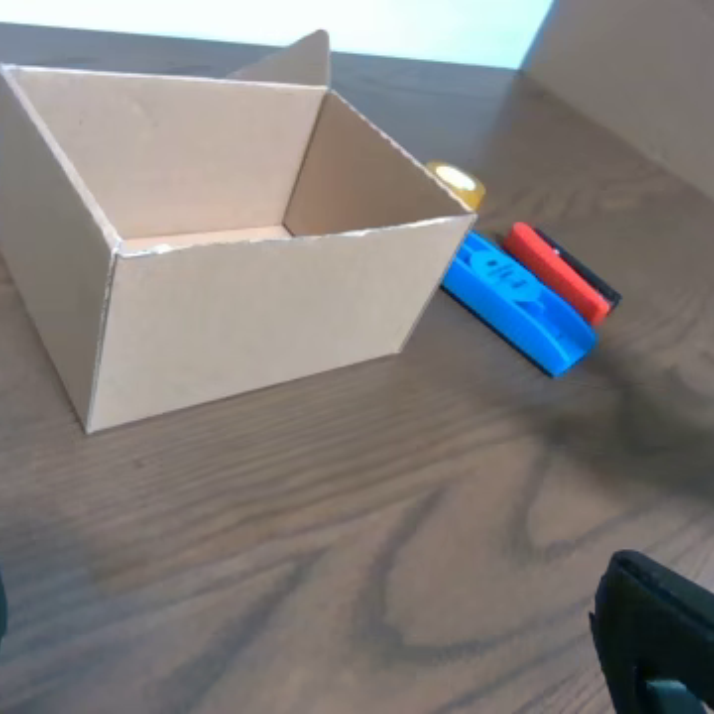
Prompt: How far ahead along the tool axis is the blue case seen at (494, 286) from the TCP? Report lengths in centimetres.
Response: 33.7 centimetres

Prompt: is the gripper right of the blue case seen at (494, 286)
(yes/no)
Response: no

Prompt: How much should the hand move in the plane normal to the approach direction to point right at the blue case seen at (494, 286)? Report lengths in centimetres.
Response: right: 13.3 centimetres and down: 7.4 centimetres

